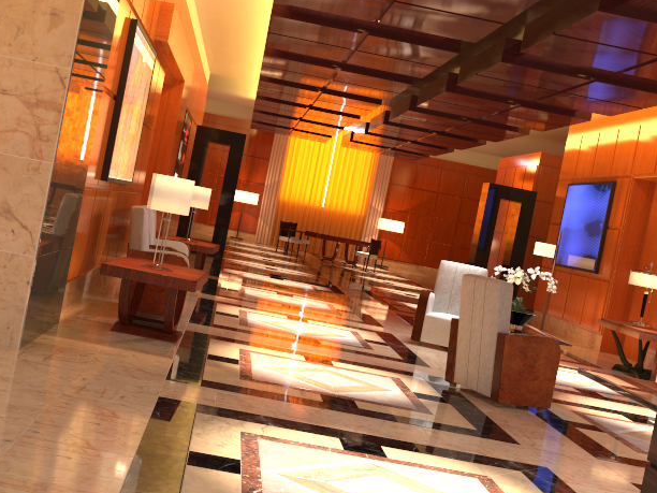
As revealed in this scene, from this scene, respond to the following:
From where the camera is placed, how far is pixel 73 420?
178 inches

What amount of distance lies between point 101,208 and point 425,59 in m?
4.70

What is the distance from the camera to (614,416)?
27.0 feet

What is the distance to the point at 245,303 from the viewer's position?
446 inches

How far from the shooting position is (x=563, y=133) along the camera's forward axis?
74.0ft

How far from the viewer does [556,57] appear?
10013 millimetres

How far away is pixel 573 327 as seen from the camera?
1566 centimetres

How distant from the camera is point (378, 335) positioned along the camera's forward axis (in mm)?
10736

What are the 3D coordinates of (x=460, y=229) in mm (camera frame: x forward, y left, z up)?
(30880, -4222, 557)

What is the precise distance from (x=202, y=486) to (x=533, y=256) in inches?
712

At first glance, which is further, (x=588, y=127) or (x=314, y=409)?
(x=588, y=127)

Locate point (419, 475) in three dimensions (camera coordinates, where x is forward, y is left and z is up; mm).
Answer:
(4840, -455, -1151)

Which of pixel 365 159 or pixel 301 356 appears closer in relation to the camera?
pixel 301 356

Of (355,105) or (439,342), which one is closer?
(439,342)

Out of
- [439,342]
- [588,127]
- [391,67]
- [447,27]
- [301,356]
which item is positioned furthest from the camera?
[588,127]

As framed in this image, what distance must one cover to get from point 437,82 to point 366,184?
16063 mm

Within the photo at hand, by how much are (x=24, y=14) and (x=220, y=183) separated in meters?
24.3

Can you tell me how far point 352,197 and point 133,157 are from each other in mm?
20637

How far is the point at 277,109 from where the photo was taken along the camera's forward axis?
20.4m

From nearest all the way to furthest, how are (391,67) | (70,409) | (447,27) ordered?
1. (70,409)
2. (447,27)
3. (391,67)

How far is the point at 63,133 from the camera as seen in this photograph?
597 cm

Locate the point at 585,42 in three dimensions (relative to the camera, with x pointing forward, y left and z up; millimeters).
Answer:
(9110, -2430, 1933)

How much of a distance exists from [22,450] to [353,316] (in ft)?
28.4
